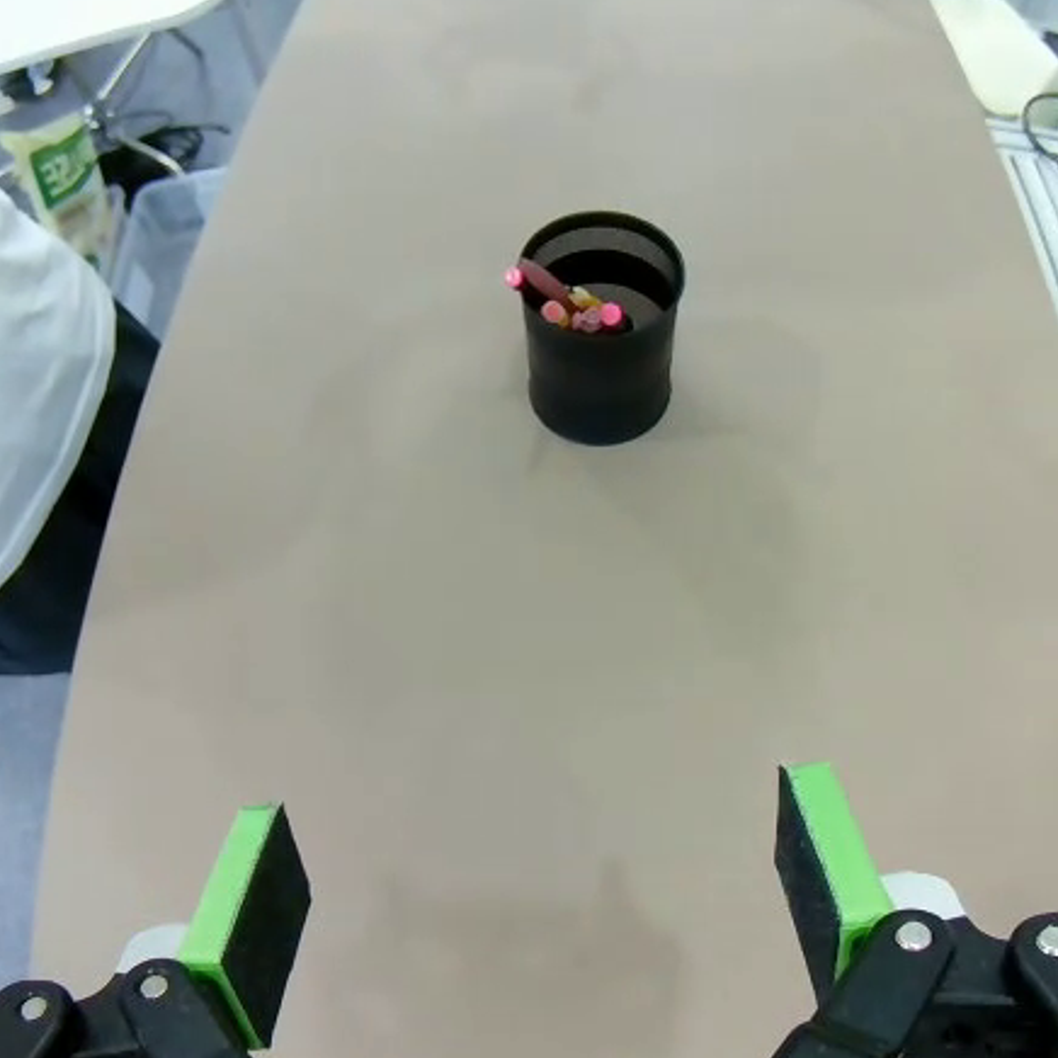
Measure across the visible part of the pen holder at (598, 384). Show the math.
Real span ~ 12.5 cm
Edge pixels: (601, 212), (601, 442)
Apparent span = 442 - 212 = 230 px
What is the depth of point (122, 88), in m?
2.18
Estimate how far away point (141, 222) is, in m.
1.70
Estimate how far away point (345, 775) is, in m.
0.42
